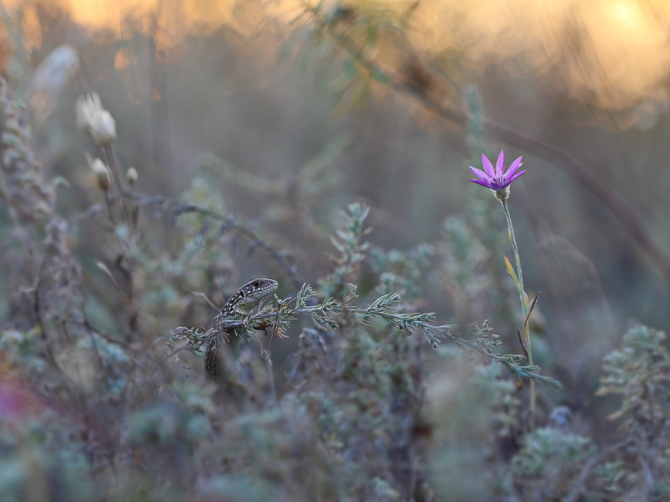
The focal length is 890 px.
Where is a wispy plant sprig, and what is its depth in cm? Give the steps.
Position in the image: (366, 318)
Edges: (176, 329), (559, 383)
Apparent size = sqrt((559 - 176)**2 + (383 - 329)**2) = 387 px
True size ~ 17.1 cm
Distance = focal length * true size / apparent size = 890 * 17.1 / 387 = 39.3 cm
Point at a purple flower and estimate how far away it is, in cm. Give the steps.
Position in the image: (497, 174)
Edges: (470, 180), (524, 171)
Apparent size = sqrt((524 - 470)**2 + (180 - 171)**2) = 55 px
True size ~ 2.6 cm
Distance = focal length * true size / apparent size = 890 * 2.6 / 55 = 42.1 cm
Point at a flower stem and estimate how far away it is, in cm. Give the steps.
Position in the image: (522, 305)
Edges: (504, 199), (532, 428)
Apparent size = sqrt((532 - 504)**2 + (428 - 199)**2) = 231 px
True size ~ 10.6 cm
Distance = focal length * true size / apparent size = 890 * 10.6 / 231 = 40.8 cm
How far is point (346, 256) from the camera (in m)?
0.501
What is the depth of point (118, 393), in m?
0.536
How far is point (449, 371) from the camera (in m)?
0.581
